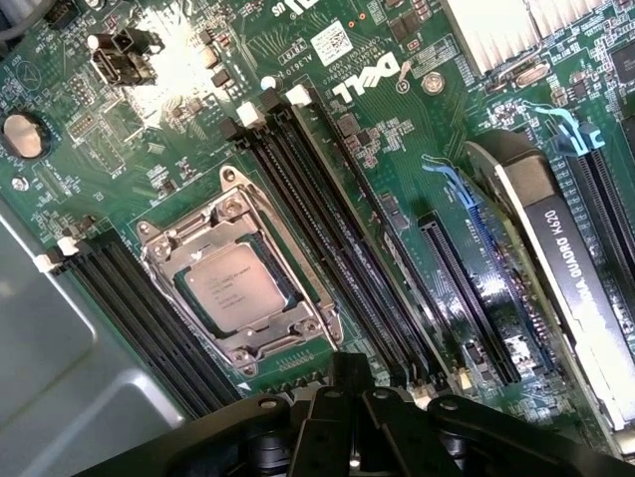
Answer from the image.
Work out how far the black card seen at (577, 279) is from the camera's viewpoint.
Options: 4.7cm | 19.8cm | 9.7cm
9.7cm
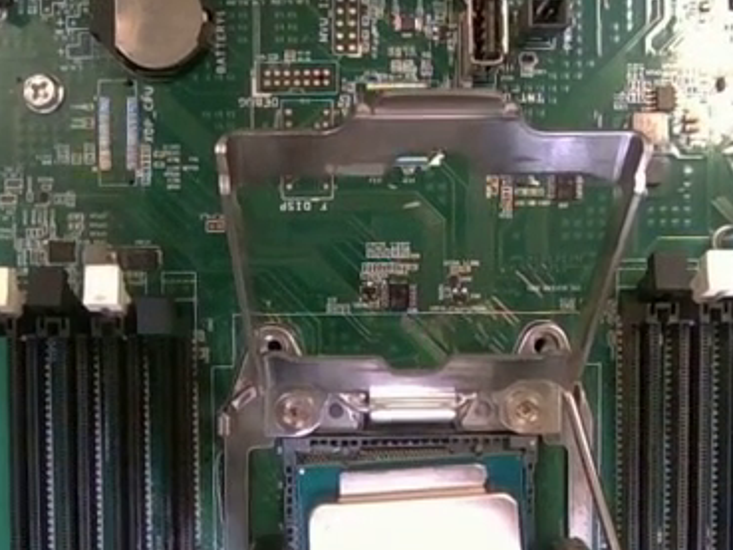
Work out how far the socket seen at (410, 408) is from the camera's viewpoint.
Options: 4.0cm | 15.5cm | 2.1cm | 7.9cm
15.5cm
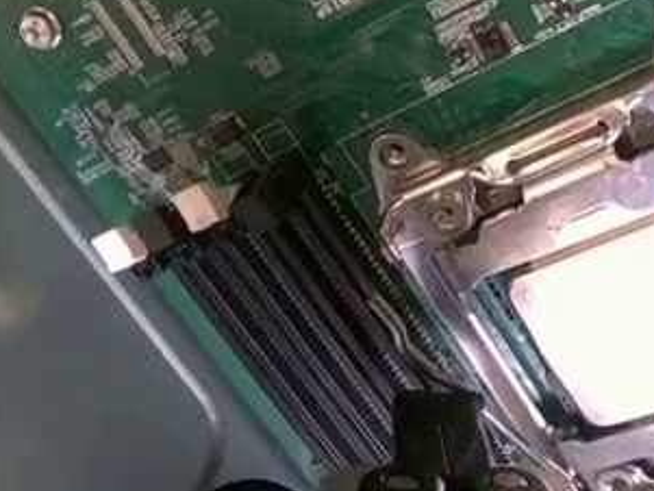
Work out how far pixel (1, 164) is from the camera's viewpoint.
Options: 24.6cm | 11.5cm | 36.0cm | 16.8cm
16.8cm
